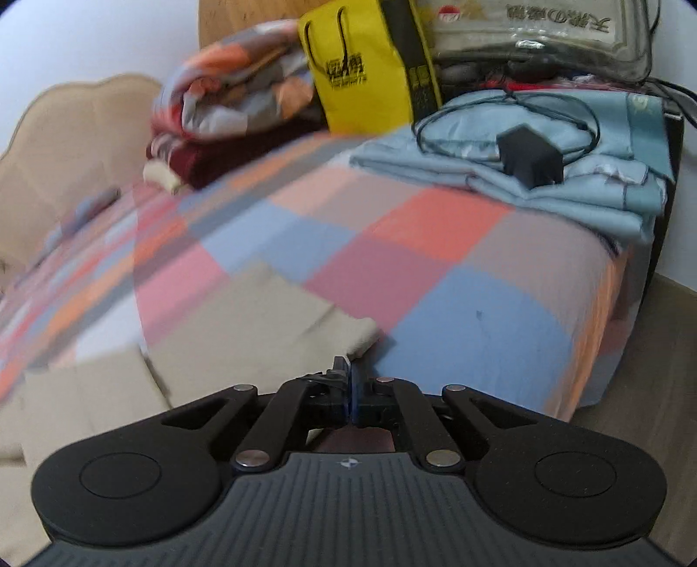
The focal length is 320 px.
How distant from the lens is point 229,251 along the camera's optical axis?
326 mm

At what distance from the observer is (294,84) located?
59.2 centimetres

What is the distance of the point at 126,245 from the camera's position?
0.503m

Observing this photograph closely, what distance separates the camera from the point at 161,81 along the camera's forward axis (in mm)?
1292

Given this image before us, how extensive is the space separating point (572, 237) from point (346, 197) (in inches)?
9.16

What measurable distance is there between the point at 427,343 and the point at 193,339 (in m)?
0.171

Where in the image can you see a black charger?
(529, 159)

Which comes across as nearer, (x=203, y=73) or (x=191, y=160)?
(x=203, y=73)

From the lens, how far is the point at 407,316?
0.188 metres

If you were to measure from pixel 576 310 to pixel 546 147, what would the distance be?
16.7cm

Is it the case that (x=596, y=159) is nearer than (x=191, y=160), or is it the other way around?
(x=596, y=159)

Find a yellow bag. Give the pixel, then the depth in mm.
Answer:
(361, 66), 454 mm

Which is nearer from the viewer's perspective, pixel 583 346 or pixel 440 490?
pixel 440 490

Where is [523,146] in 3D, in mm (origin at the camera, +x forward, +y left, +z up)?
(254, -162, 125)

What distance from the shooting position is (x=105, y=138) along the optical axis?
120.8cm

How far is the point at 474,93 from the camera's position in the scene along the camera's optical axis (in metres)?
0.451

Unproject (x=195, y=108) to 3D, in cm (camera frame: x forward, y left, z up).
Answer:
(49.7, 29.8, 32.5)

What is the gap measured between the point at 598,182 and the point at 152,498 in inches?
12.81

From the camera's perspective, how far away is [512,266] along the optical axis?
0.637 feet
